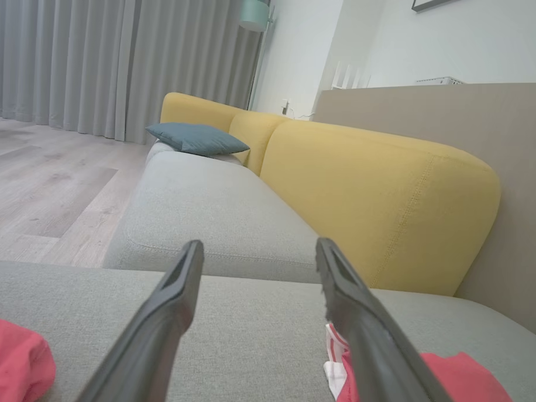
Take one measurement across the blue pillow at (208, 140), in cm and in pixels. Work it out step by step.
Physical size ≈ 63.5 cm
Opposite edges: (147, 130), (248, 147)
Apparent size = sqrt((248 - 147)^2 + (147 - 130)^2) = 102 px
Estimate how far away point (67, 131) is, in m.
3.052
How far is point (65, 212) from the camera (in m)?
1.324
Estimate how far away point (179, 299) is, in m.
0.078
